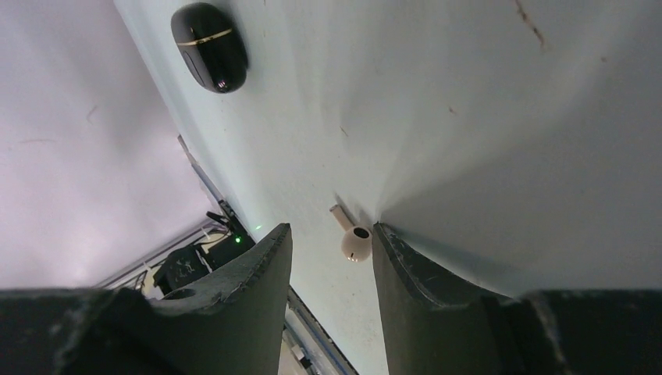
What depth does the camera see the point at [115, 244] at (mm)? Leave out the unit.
797
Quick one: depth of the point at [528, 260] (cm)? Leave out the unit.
8.7
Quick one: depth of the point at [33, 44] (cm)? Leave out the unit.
50.0
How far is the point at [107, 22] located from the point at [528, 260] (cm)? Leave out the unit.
67.9
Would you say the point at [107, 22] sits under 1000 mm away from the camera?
Yes
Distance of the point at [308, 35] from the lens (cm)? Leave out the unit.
11.6
